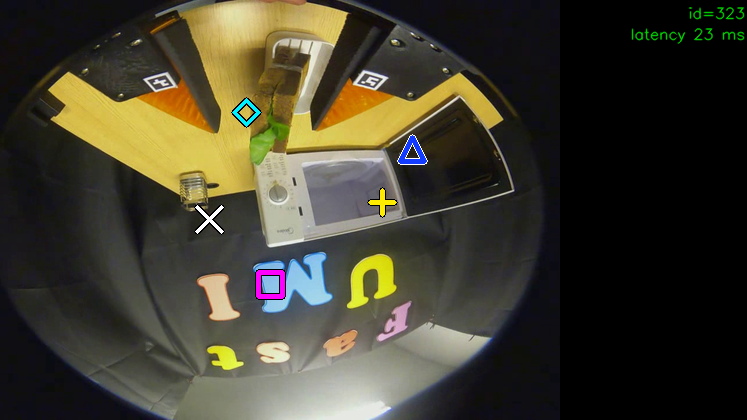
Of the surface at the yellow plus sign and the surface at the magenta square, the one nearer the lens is the surface at the yellow plus sign.
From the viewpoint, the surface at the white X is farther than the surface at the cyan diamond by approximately 0.300 meters.
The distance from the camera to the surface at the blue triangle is 0.407 meters.
